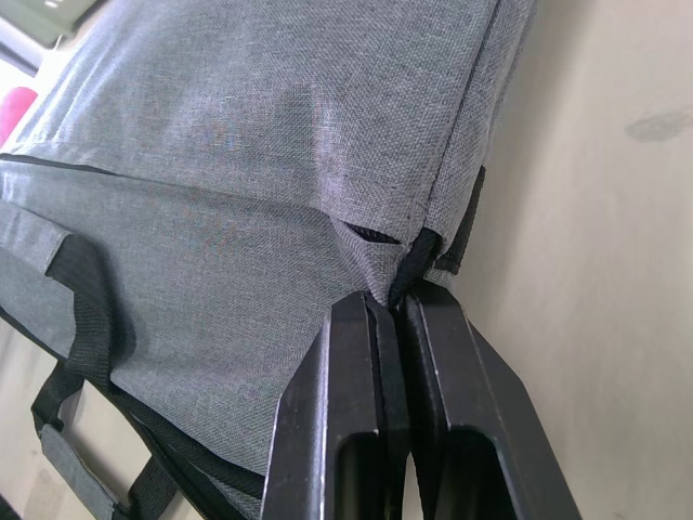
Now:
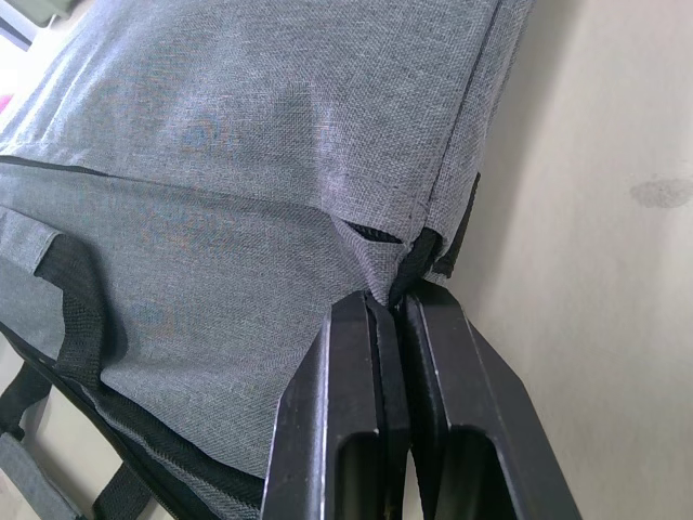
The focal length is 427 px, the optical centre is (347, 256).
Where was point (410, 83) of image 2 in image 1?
moved
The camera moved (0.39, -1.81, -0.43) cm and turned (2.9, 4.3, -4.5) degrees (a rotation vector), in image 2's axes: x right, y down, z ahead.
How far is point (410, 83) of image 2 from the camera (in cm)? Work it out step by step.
In image 1: it moved, so can't triangulate
Depth: about 9.7 cm
